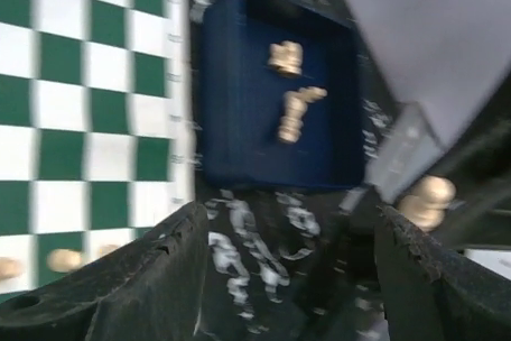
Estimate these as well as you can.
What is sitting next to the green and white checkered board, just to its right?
A blue tray

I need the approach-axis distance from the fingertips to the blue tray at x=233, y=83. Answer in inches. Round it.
9 in

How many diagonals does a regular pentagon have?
Five diagonals

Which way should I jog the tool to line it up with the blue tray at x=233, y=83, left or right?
Left

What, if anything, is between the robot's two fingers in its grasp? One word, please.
Nothing

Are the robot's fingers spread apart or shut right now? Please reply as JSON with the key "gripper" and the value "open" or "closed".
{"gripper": "open"}

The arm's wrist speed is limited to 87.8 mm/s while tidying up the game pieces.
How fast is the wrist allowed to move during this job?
87.8 mm/s

